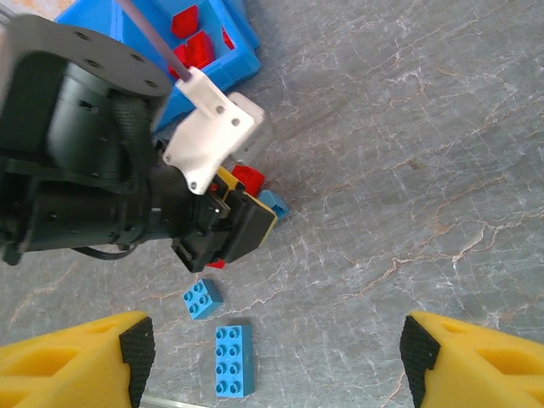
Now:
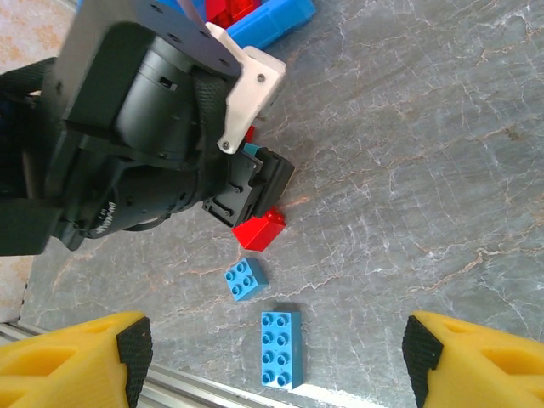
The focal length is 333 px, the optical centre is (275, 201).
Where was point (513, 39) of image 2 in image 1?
[411, 92]
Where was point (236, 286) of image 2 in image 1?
[193, 305]
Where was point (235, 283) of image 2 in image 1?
[192, 302]
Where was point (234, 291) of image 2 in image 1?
[191, 310]
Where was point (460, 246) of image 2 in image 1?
[379, 257]
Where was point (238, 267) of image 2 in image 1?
[195, 287]
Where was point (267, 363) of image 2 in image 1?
[220, 374]
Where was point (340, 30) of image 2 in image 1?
[282, 81]
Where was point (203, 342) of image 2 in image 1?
[163, 364]
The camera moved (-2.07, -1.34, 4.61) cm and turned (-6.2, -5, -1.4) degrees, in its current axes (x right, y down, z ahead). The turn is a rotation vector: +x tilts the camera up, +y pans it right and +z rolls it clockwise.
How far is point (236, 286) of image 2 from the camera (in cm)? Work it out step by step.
Match in image 1: (193, 305)
Lens distortion: small
With the camera's turn undone = (193, 305) rotated by (6.2, 5, 1.4) degrees = (223, 264)
Disparity in y = 264 − 286 = -22 px
Pixels from centre = 264 − 201 = 63 px
Depth = (focal length × move down − pixels from centre × move ahead) / disparity = (333 × (-1.34) − 63 × 4.61) / (-22) = (-446.22 − 290.43) / (-22) = -736.65 / (-22) = 33.5 cm
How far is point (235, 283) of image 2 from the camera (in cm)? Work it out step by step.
Match in image 1: (192, 302)
Lens distortion: small
With the camera's turn undone = (192, 302) rotated by (6.2, 5, 1.4) degrees = (222, 261)
Disparity in y = 261 − 283 = -22 px
Pixels from centre = 261 − 201 = 60 px
Depth = (focal length × move down − pixels from centre × move ahead) / disparity = (333 × (-1.34) − 60 × 4.61) / (-22) = (-446.22 − 276.6) / (-22) = -722.82 / (-22) = 32.9 cm
